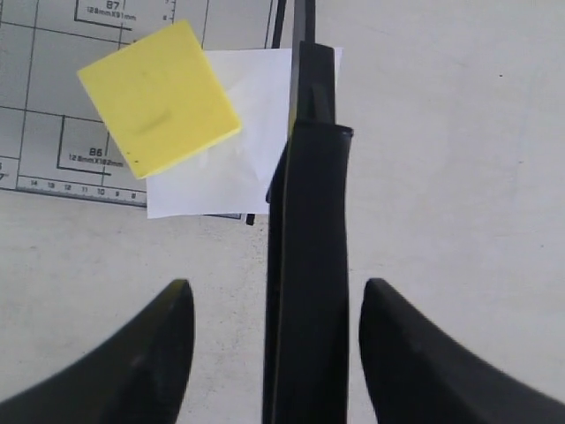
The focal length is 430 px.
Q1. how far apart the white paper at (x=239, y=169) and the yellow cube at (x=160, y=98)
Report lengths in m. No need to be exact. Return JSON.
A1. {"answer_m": 0.08}

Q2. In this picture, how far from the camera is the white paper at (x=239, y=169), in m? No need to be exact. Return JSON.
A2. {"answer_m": 0.28}

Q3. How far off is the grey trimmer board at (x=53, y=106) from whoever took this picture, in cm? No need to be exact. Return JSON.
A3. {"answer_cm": 27}

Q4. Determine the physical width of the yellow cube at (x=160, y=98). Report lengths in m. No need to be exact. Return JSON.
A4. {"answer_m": 0.06}

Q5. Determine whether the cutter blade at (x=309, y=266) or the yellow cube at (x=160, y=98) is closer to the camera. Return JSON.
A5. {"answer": "cutter blade"}

